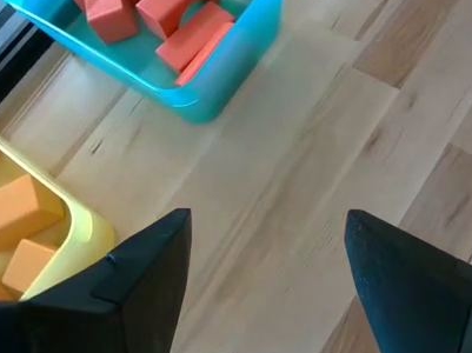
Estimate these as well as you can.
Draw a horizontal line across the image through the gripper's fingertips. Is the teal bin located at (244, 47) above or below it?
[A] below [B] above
[B] above
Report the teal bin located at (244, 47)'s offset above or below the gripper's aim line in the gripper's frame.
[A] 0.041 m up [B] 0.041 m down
[A] 0.041 m up
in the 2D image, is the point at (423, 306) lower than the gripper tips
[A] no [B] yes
[B] yes
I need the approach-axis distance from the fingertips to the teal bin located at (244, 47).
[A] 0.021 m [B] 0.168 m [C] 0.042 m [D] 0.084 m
[B] 0.168 m
